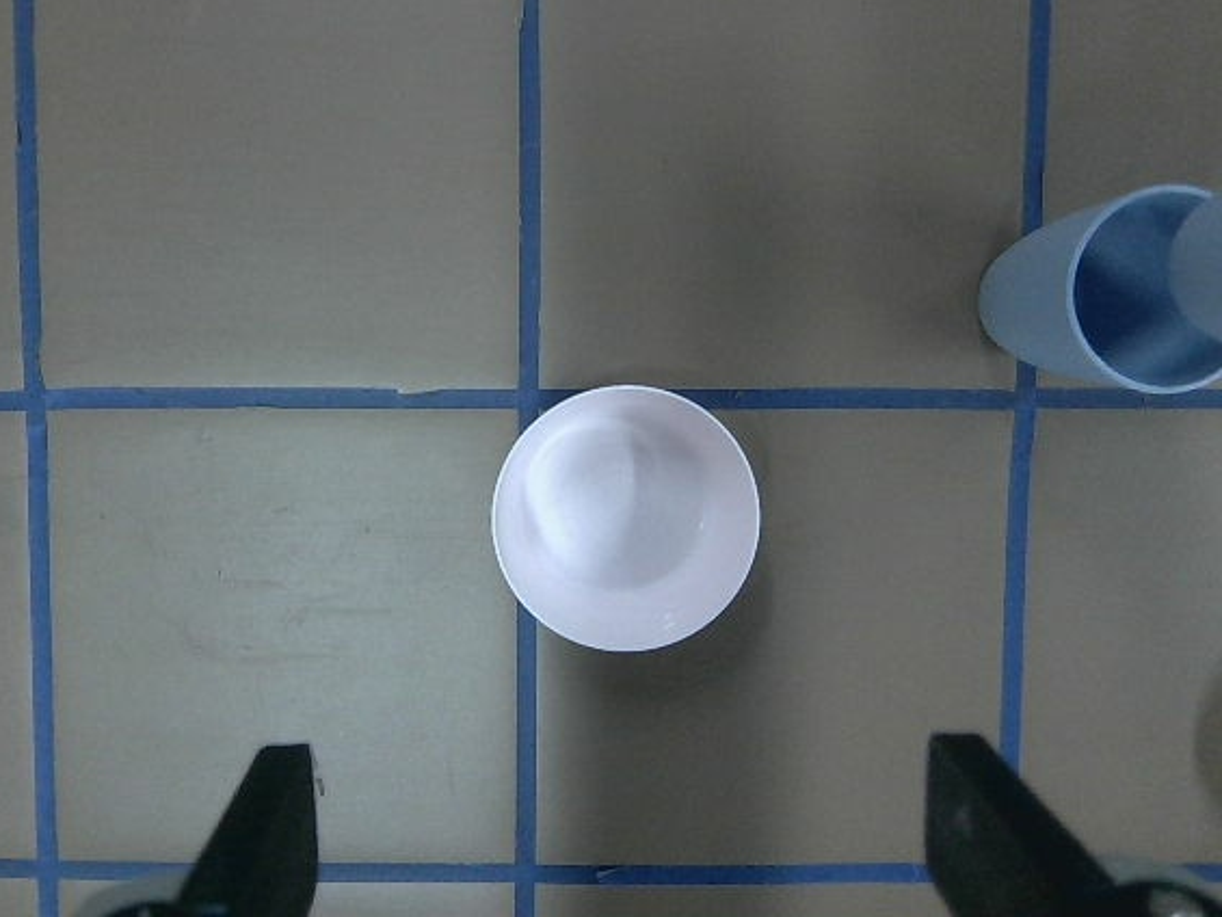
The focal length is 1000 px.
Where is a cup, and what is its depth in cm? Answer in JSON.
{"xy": [1123, 267], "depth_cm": 44.8}
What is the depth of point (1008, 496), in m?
0.491
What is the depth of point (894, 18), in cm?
47.5
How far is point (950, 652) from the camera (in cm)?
49.6
